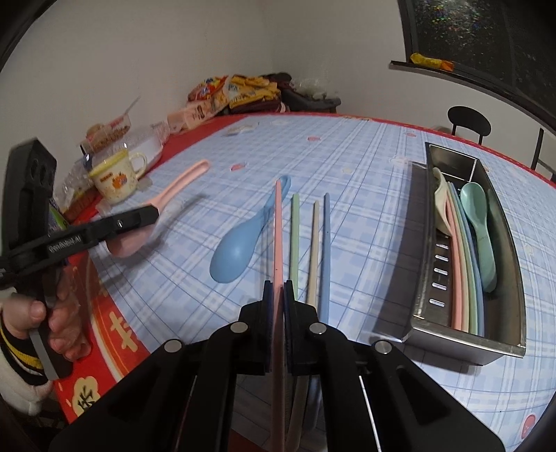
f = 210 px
Find the depth of the pink chopstick at column 278, row 229. Use a full sentence.
By my estimate, the pink chopstick at column 278, row 229 is 16.9 centimetres from the camera.
Which is farther away in this picture, pixel column 300, row 194 or pixel column 123, row 252? Use a full sentence.
Of pixel column 300, row 194 and pixel column 123, row 252, the one farther from the camera is pixel column 300, row 194.
is pixel column 380, row 161 more distant from the lens than pixel column 298, row 217
Write 1 for yes and 0 for no.
1
